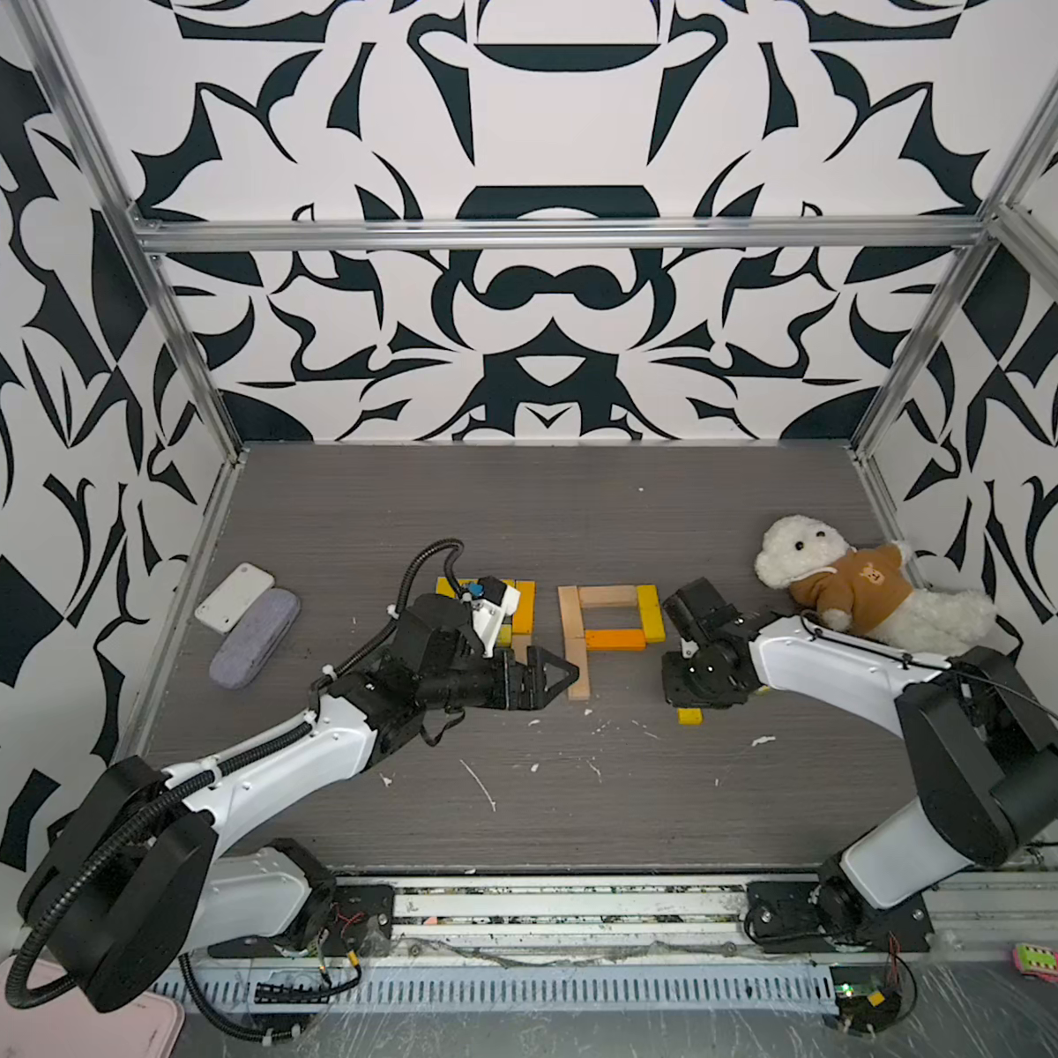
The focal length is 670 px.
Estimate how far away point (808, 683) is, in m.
0.606
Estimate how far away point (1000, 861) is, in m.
0.451
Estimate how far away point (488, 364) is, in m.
1.148
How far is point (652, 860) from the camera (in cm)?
80.1
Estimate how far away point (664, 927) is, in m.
0.755
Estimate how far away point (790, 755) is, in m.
0.881
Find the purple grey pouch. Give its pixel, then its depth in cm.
(243, 651), 93.4 cm
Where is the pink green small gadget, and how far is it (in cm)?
(1040, 961), 70.8 cm
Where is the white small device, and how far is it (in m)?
(226, 607), 0.986 m
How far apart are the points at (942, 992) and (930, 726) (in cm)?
47.5
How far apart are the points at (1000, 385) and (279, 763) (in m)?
1.025
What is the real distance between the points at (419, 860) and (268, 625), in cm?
38.4
